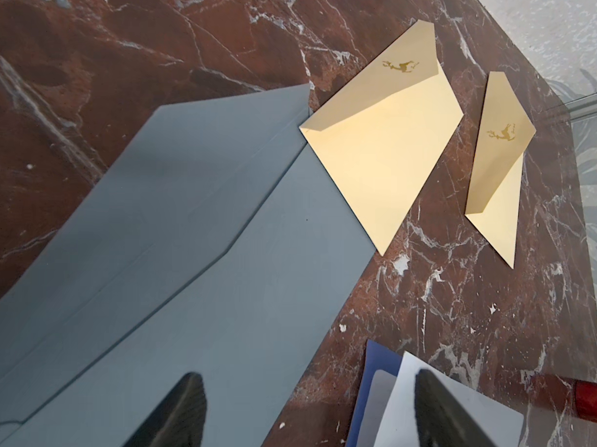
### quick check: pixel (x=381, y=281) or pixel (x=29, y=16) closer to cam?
pixel (x=29, y=16)

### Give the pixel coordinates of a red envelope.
no red envelope in this image

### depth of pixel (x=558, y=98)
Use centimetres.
61.7 centimeters

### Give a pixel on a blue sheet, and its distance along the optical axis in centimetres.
(x=372, y=367), 23.3 centimeters

